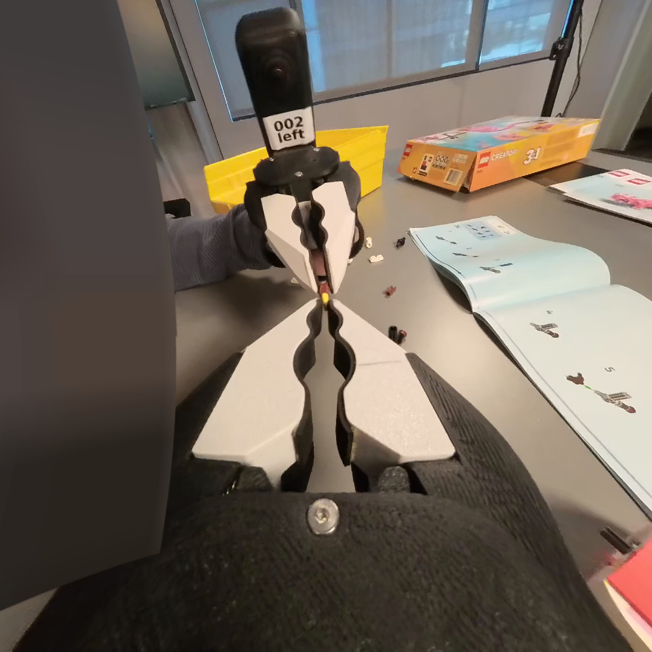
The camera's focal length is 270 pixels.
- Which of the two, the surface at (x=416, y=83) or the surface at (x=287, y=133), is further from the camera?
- The surface at (x=416, y=83).
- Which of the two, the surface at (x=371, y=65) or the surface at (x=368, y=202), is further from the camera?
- The surface at (x=371, y=65).
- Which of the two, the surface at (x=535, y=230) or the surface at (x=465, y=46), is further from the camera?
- The surface at (x=465, y=46).
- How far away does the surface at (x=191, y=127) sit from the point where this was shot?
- 2.32 metres.
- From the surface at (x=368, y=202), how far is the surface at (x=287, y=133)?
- 0.32 metres.
